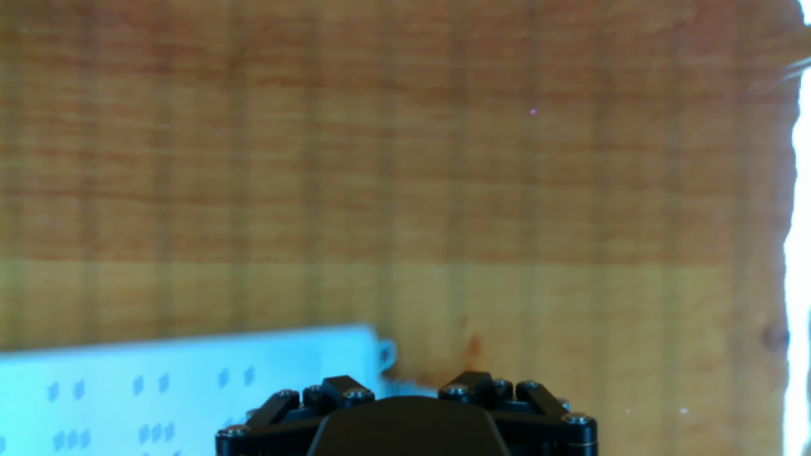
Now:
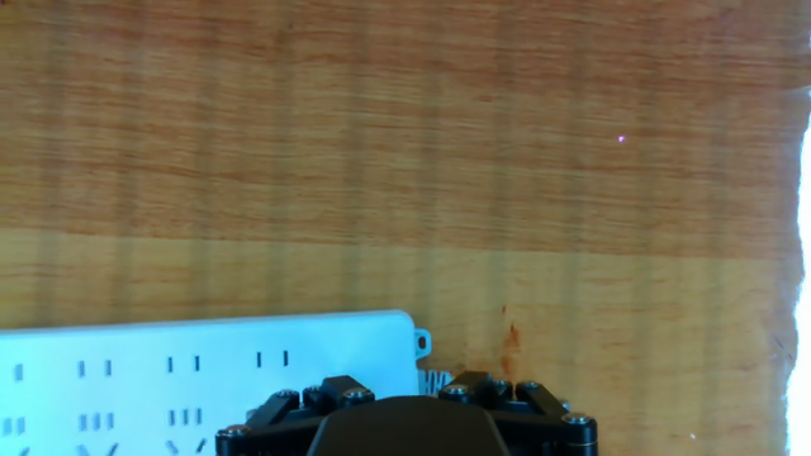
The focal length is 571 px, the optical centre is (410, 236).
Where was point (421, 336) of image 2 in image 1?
[384, 348]
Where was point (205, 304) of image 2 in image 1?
[171, 326]
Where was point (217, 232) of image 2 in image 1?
[179, 255]
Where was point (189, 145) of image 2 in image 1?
[148, 170]
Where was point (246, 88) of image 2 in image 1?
[202, 112]
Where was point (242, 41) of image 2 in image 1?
[196, 65]
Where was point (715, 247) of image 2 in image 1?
[669, 256]
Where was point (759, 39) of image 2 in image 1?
[713, 48]
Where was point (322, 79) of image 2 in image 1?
[277, 101]
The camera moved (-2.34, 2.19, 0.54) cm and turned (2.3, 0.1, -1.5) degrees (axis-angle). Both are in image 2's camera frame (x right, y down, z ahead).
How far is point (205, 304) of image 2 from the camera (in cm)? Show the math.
In image 1: (171, 326)
Lens distortion: small
Corrected for the turn = (171, 326) rotated by (-2.3, -0.1, 1.5) degrees = (166, 343)
Shift in x = 166 - 205 = -39 px
Pixels from centre = 166 - 410 = -244 px
Depth = (focal length · move right - pixels from centre · move ahead) / shift = (571 · (-2.34) - (-244) · 0.54) / (-39) = (-1336.14 - (-131.76)) / (-39) = -1204.38 / (-39) = 30.9 cm
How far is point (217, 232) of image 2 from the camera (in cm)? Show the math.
In image 1: (179, 255)
Lens distortion: small
Corrected for the turn = (179, 255) rotated by (-2.3, -0.1, 1.5) degrees = (177, 272)
Shift in x = 177 - 217 = -40 px
Pixels from centre = 177 - 410 = -233 px
Depth = (focal length · move right - pixels from centre · move ahead) / shift = (571 · (-2.34) - (-233) · 0.54) / (-40) = (-1336.14 - (-125.82)) / (-40) = -1210.32 / (-40) = 30.3 cm
